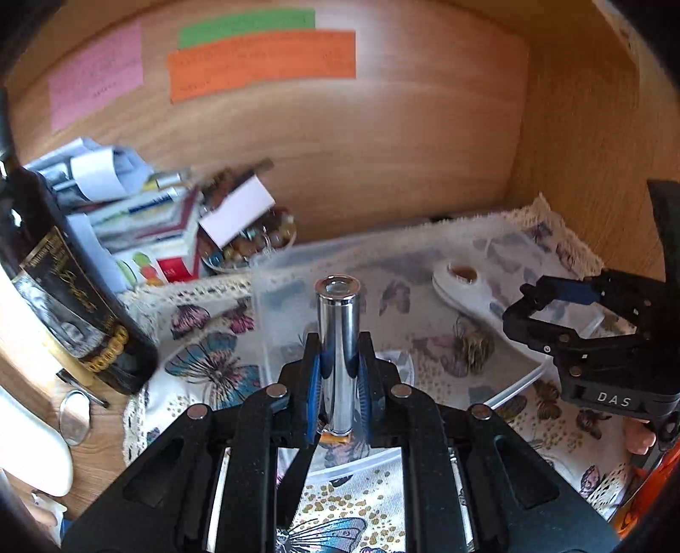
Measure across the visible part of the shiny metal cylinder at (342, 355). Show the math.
Physical span: about 1.5 cm
Opposite edges: (321, 355), (358, 355)
Apparent span = 358 - 321 = 37 px
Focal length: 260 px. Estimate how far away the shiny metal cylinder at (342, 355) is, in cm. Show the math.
Depth = focal length * physical span / apparent span = 260 * 1.5 / 37 = 10.5 cm
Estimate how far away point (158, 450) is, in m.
0.046
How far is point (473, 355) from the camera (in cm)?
19.7
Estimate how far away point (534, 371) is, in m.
0.178
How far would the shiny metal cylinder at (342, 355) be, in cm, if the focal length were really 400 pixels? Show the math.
Depth = focal length * physical span / apparent span = 400 * 1.5 / 37 = 16.2 cm
